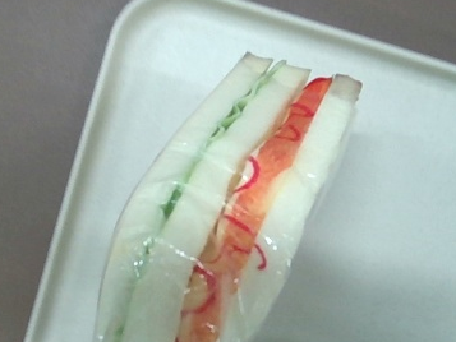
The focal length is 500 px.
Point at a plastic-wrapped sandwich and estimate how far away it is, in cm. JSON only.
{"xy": [211, 223], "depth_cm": 14.1}
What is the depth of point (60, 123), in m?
0.26
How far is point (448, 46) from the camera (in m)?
0.25
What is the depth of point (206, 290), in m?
0.13
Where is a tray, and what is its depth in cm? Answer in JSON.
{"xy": [443, 313], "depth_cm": 25.5}
